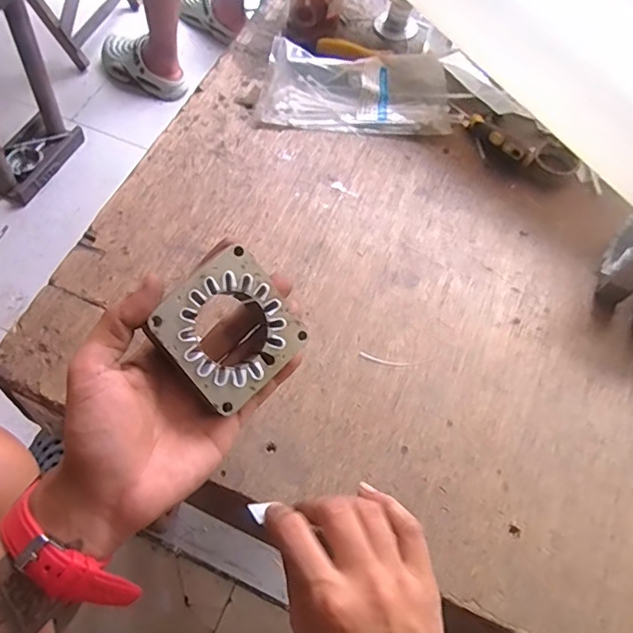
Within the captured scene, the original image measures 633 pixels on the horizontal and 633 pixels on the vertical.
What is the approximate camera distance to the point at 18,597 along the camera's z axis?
262 millimetres

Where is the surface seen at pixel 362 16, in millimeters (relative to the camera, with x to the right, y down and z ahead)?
(47, -343, 661)

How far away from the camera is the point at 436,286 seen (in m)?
0.49

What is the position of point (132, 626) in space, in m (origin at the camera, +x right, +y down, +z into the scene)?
(-0.266, 0.448, 0.729)

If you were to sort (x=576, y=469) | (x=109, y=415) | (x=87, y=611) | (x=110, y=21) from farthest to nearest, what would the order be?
1. (x=110, y=21)
2. (x=87, y=611)
3. (x=576, y=469)
4. (x=109, y=415)

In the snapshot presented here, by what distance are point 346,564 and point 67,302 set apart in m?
0.30

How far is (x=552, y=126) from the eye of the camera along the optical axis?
1.986 feet

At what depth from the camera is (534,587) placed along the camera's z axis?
376 millimetres

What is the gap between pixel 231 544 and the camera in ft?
3.15

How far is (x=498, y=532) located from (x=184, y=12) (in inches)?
68.96

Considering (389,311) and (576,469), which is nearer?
(576,469)

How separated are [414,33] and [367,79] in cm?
14.0

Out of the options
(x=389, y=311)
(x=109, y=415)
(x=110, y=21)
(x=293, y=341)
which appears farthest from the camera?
(x=110, y=21)

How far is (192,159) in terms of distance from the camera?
528 mm

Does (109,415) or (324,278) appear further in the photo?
(324,278)

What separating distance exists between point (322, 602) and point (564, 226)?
421 millimetres

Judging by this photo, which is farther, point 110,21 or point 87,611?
point 110,21

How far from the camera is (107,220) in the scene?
47.8 cm

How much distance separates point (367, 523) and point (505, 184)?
38.4cm

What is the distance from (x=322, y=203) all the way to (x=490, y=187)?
0.17 m

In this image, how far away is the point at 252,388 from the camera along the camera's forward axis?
0.31 meters

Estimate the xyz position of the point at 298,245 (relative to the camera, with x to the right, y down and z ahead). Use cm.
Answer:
(-2.0, -6.2, 49.4)

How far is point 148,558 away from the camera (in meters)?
0.78
